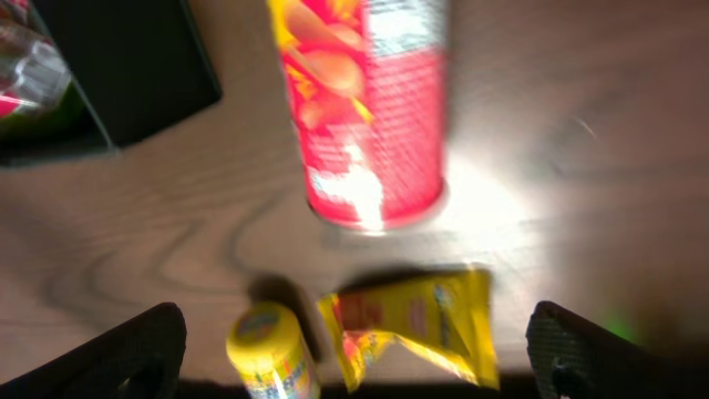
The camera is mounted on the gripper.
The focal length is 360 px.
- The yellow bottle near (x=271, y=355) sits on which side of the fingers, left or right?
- Left.
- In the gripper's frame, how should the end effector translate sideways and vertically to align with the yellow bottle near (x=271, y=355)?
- Left by 5.8 centimetres; down by 13.8 centimetres.
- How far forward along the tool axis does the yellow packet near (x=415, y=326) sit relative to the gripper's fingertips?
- 9.7 centimetres.
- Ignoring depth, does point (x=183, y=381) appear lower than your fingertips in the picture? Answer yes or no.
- Yes.
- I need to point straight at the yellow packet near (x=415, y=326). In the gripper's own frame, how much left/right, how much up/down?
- Right by 3.9 centimetres; down by 9.3 centimetres.
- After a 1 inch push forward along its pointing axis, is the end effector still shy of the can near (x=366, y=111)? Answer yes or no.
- Yes.
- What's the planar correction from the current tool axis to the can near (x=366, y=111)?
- Right by 0.5 centimetres; up by 4.7 centimetres.
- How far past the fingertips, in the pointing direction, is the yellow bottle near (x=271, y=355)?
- 11.5 centimetres.
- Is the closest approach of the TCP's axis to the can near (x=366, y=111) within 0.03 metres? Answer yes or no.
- No.
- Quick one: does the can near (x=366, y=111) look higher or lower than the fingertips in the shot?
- Higher.
